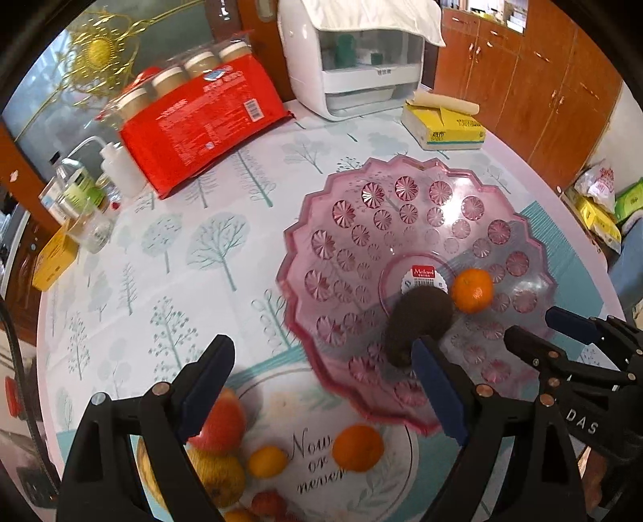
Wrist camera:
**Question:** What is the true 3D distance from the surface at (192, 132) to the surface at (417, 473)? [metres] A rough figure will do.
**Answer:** 0.54 meters

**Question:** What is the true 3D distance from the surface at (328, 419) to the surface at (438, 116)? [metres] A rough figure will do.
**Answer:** 0.46 meters

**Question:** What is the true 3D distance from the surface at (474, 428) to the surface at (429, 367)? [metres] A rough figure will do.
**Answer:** 0.04 meters

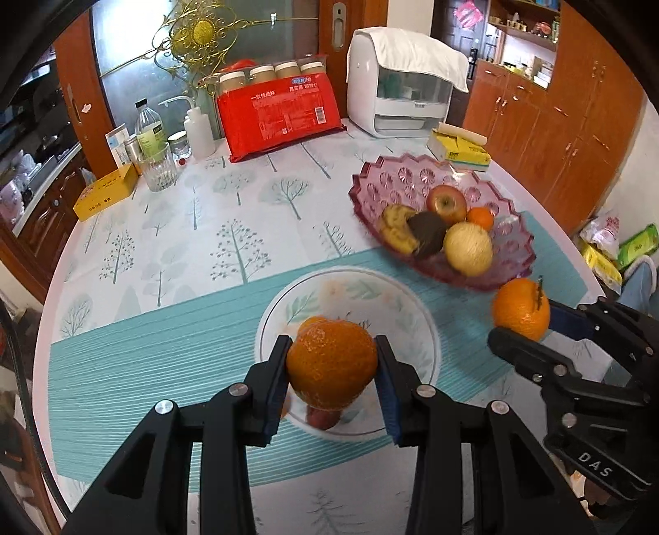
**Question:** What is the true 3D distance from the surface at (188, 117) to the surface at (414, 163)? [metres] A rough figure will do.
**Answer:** 0.51 meters

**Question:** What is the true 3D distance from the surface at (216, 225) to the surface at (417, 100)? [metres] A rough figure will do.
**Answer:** 0.54 meters

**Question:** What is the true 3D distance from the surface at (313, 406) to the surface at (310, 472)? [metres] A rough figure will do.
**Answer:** 0.16 meters

